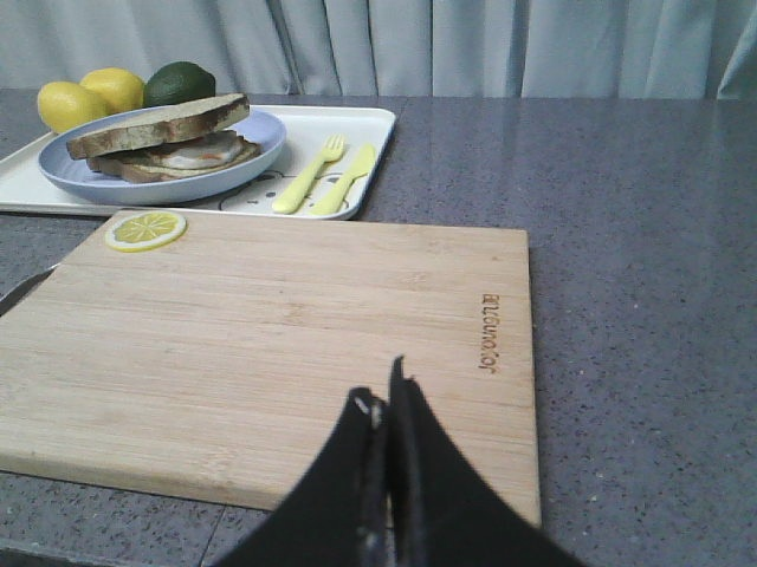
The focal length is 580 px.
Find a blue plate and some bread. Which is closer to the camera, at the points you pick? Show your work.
Blue plate: at (261, 126), depth ~ 61.1 cm
Bread: at (180, 123), depth ~ 48.1 cm
Compare the depths: 48.1 < 61.1
Closer to the camera: bread
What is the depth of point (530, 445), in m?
0.270
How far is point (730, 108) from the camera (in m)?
0.666
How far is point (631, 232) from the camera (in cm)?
45.3
